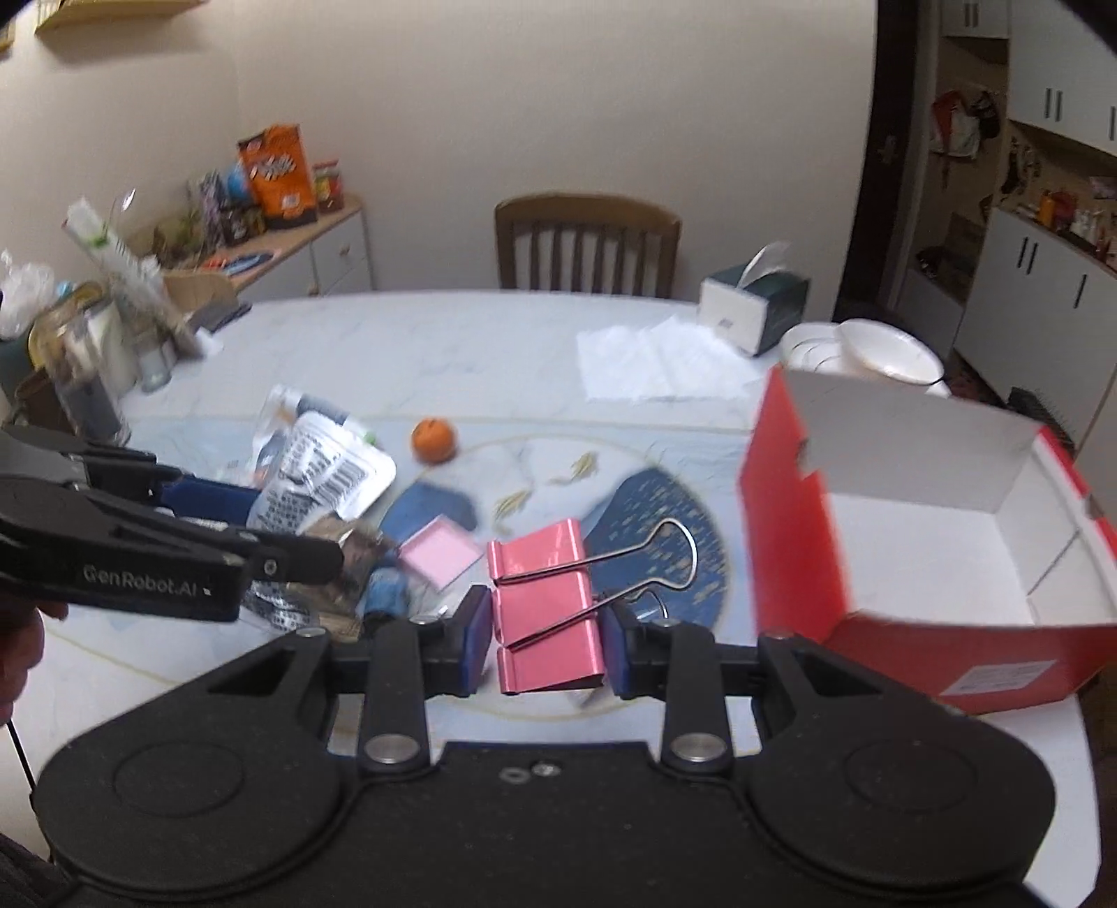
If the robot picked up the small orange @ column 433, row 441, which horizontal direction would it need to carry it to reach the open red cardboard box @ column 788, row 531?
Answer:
right
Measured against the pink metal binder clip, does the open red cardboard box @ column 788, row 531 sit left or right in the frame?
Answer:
right
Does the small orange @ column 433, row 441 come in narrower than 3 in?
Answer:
yes
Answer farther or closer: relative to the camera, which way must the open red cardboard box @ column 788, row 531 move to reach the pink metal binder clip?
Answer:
closer
